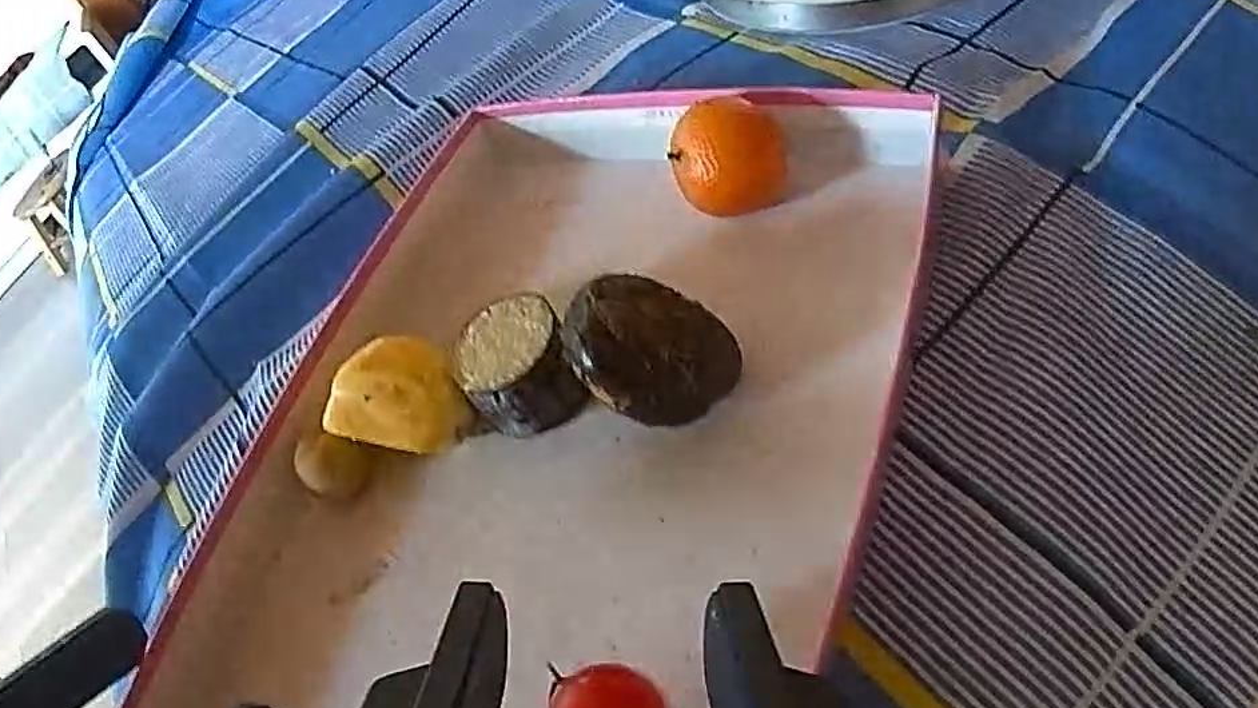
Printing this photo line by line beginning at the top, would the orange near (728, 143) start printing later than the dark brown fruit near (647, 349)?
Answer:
no
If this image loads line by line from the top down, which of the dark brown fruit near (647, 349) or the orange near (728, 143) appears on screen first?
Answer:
the orange
